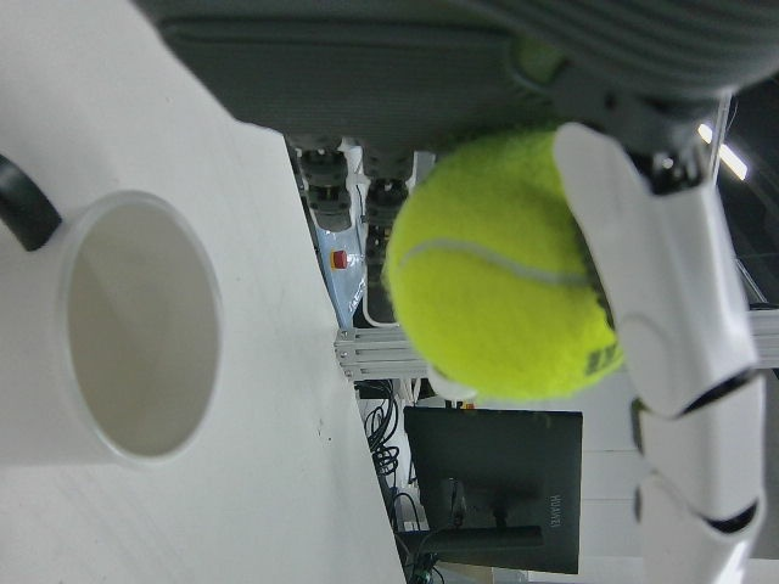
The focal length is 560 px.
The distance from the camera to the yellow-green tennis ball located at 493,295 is 10 centimeters.
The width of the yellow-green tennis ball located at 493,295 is 4 centimeters.
